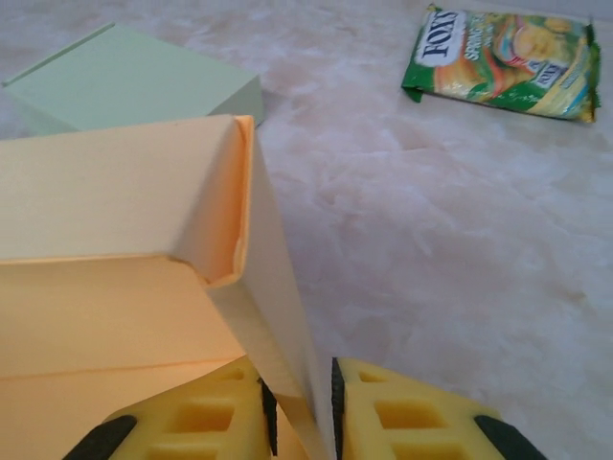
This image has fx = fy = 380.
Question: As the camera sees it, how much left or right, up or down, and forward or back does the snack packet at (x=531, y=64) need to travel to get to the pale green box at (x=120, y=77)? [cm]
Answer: left: 30.6 cm, down: 2.1 cm, back: 2.5 cm

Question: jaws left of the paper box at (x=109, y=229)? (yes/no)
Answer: no

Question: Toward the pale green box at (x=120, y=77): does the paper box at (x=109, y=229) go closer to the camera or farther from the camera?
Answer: farther

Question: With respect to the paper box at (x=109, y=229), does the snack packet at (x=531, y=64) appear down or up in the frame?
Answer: up

